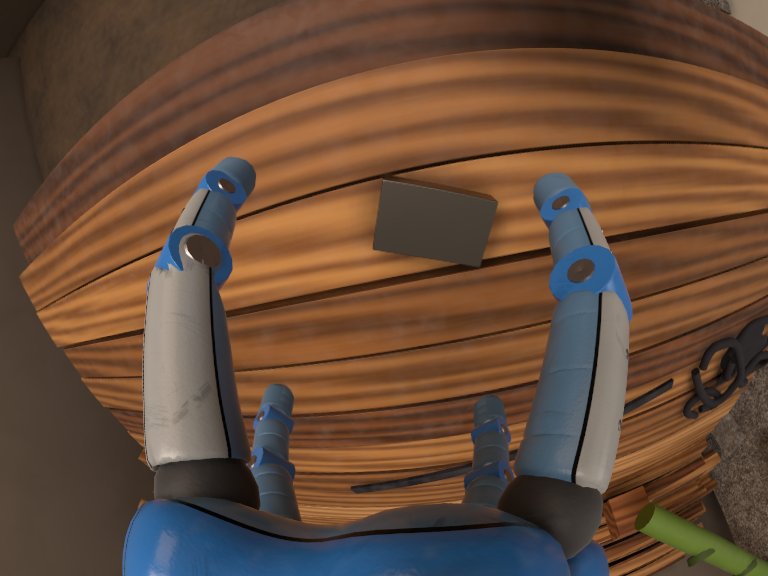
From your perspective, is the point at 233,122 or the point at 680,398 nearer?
the point at 233,122

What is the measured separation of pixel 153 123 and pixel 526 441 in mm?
624

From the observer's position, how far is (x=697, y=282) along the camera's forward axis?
41.2 centimetres

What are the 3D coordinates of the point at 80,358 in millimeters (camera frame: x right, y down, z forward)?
(-935, 217, 622)

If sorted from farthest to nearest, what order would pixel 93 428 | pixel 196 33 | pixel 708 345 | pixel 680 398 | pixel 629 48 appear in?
pixel 93 428 → pixel 196 33 → pixel 680 398 → pixel 708 345 → pixel 629 48

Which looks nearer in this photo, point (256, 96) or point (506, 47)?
point (506, 47)

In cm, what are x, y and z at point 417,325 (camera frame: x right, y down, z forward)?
(5.2, 5.8, 47.7)

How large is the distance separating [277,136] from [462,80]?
234 millimetres

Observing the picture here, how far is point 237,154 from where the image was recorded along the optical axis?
1.161 feet

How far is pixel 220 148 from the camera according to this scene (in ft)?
1.145

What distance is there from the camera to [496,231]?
39.9 cm

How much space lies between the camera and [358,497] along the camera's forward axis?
2.785 ft

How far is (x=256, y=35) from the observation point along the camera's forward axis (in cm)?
32.4

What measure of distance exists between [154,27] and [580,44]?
157.5 centimetres

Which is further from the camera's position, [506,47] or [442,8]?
[506,47]

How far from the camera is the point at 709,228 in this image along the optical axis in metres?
0.349

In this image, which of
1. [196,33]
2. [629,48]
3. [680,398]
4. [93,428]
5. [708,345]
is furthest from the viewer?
[93,428]

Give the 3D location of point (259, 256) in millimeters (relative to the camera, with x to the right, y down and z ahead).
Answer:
(-183, -46, 434)

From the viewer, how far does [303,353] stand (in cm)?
51.9

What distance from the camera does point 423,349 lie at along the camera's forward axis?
508 mm

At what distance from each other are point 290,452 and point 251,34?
2.931 ft

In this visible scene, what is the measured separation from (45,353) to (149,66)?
1.695 m

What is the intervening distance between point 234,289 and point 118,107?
17.01 inches
